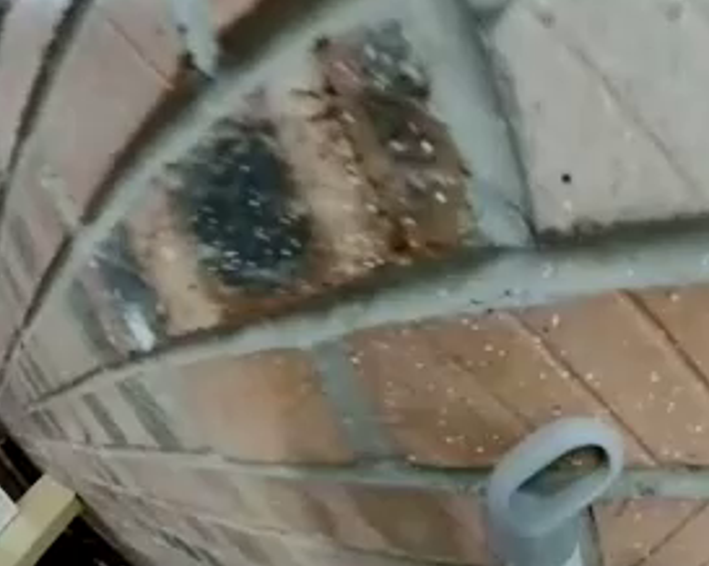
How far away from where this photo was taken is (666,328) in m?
0.057

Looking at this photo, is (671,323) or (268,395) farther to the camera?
(268,395)

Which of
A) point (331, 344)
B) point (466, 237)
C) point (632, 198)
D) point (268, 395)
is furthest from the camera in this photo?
point (268, 395)

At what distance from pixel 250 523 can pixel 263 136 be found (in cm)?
22.4

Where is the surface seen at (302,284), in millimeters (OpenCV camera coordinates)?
(-13, 0, 106)

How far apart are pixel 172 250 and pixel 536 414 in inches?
4.70

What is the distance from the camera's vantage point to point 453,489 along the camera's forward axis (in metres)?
0.109

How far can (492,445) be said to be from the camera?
9.2cm

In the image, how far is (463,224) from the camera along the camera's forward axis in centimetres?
7.6

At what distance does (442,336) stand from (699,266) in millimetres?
56

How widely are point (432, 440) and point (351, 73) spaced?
0.297 ft

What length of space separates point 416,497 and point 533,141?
0.373 ft

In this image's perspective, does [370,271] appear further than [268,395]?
No

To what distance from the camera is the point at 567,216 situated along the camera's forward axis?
0.063m

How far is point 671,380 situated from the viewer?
2.31 inches

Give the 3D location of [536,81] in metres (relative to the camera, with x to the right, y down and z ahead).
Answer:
(0.026, -0.035, 0.060)

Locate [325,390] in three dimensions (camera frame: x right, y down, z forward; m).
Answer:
(-0.010, 0.031, 0.120)

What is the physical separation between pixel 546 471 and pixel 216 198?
0.114m

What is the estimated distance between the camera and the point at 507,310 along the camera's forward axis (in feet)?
0.250

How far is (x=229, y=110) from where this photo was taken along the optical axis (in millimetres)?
100

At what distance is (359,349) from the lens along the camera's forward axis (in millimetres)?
105

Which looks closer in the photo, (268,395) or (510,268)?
(510,268)

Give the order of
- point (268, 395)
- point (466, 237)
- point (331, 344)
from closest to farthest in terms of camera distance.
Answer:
point (466, 237) → point (331, 344) → point (268, 395)
